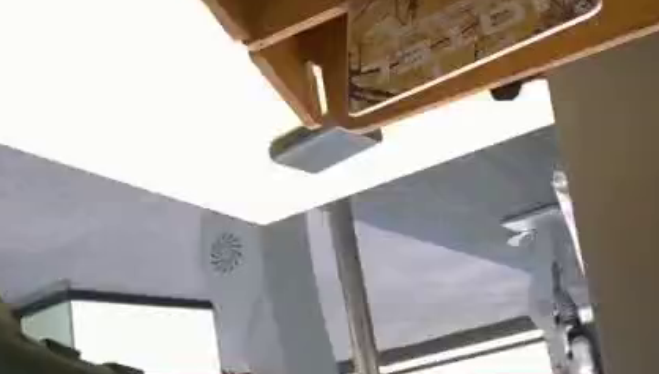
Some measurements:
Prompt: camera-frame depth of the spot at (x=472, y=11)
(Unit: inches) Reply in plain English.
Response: The spot at (x=472, y=11) has a depth from the camera of 5.7 in.

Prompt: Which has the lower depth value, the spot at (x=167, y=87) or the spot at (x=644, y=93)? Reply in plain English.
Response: Depth-wise, of the spot at (x=167, y=87) and the spot at (x=644, y=93), the nearer is the spot at (x=644, y=93).

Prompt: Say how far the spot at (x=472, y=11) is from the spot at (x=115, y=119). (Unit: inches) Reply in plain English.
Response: The distance from the spot at (x=472, y=11) to the spot at (x=115, y=119) is 13.5 in.

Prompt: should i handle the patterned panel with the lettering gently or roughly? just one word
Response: gently

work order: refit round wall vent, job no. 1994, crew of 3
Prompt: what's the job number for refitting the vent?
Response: the job number is 1994.

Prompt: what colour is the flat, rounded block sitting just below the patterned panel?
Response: it's grey.

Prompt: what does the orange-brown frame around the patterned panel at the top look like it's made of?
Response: it looks like it's made of wood.

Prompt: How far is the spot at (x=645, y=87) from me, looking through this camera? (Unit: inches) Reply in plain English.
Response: The photo places the spot at (x=645, y=87) at a depth of 12.0 in.

